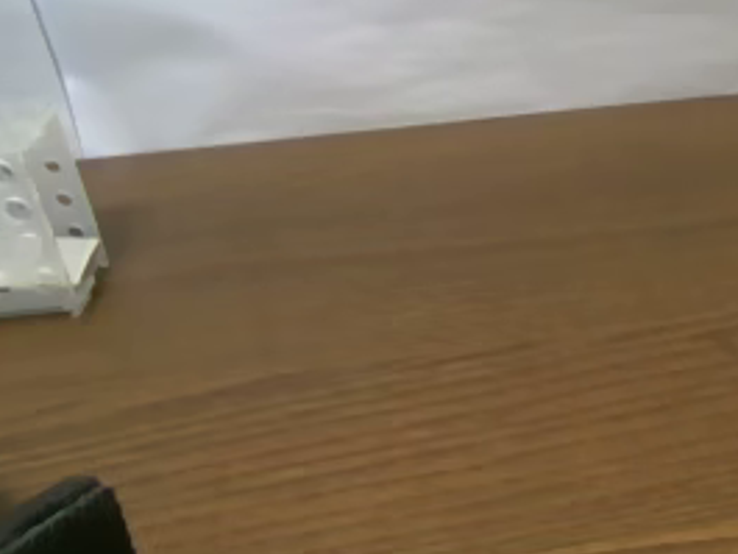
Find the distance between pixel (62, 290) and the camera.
roughly 48.6 centimeters
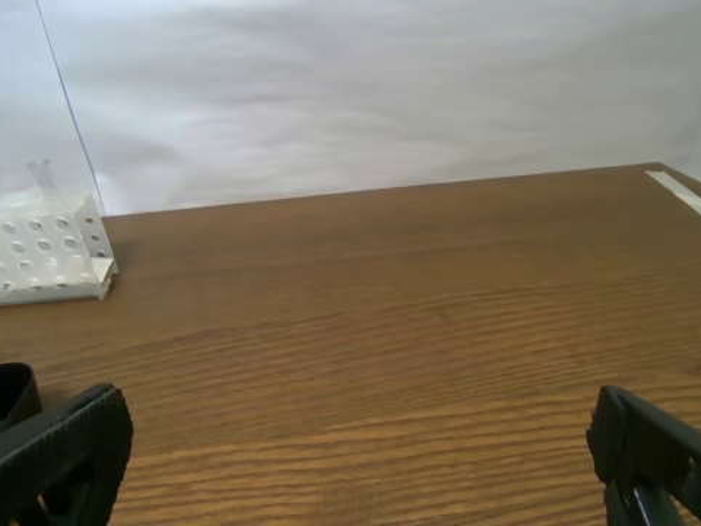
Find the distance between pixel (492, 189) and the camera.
roughly 63.2 centimeters
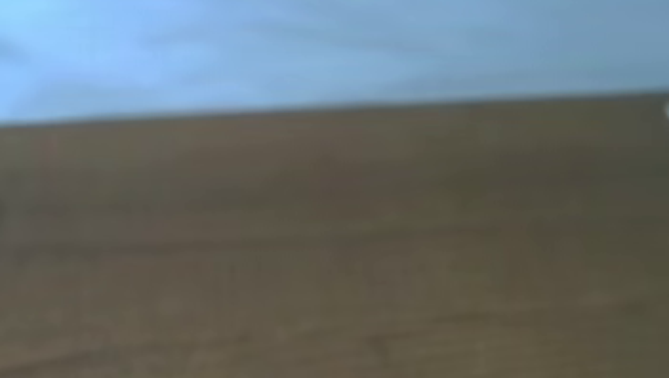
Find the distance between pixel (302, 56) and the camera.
roughly 58.6 centimeters
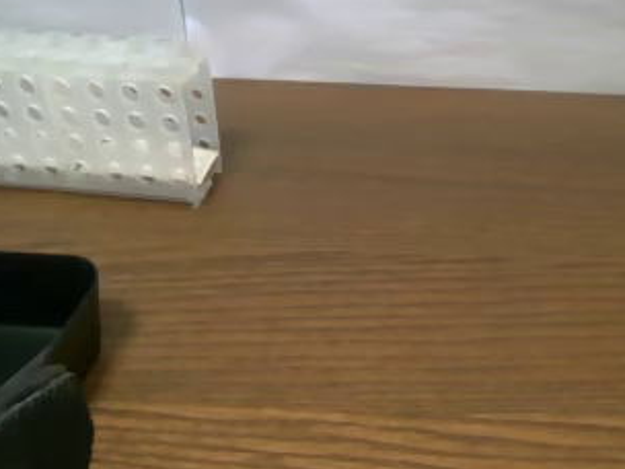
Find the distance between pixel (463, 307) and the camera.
roughly 36.8 centimeters
